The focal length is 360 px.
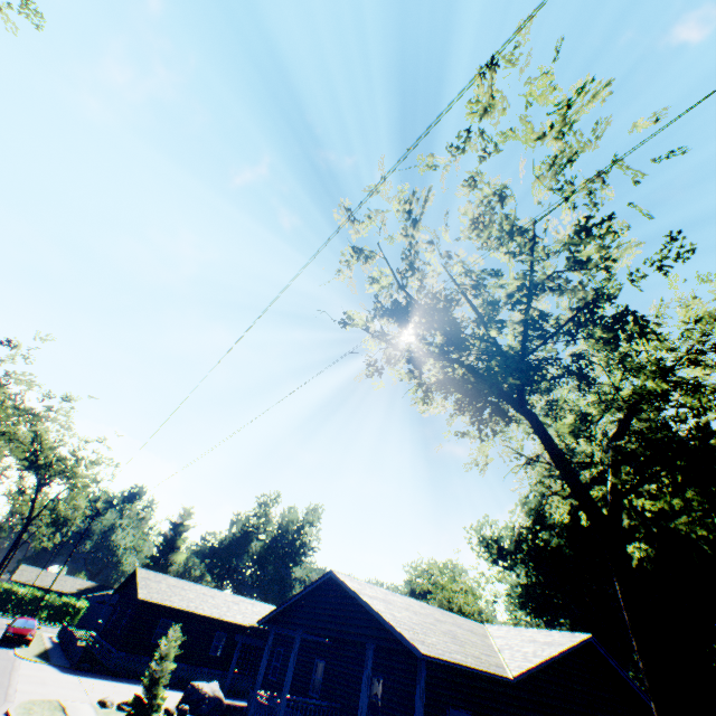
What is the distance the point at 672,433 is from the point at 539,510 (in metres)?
22.3

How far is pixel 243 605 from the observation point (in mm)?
35906

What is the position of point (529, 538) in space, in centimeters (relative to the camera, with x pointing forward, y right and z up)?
(3216, 1542, -1623)

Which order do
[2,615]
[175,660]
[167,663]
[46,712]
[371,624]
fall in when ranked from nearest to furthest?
[371,624] → [46,712] → [167,663] → [175,660] → [2,615]

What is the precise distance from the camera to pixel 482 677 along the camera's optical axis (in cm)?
1399

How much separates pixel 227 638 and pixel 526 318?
37580mm

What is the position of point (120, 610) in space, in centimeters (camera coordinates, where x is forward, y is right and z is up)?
(3294, -2187, -2321)

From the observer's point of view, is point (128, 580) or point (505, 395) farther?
point (128, 580)

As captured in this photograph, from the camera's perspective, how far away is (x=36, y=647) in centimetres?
2780

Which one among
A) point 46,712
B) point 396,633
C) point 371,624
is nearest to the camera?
point 396,633

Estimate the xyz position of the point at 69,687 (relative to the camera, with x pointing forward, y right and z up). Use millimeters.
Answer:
(19078, -15352, -17558)

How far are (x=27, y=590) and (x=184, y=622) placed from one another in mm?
35452

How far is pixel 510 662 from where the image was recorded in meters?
13.5

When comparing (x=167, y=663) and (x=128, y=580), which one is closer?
(x=167, y=663)

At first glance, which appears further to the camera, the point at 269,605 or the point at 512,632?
the point at 269,605

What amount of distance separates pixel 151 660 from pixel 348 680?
1972 cm

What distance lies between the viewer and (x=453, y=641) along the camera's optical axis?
43.5ft

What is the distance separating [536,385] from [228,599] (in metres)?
37.8

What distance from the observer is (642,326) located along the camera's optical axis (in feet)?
25.8

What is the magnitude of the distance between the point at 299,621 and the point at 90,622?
63.6 m

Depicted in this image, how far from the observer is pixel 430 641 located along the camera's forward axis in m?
11.9

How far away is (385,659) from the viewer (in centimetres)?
1767

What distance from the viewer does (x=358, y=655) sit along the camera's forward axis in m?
19.0
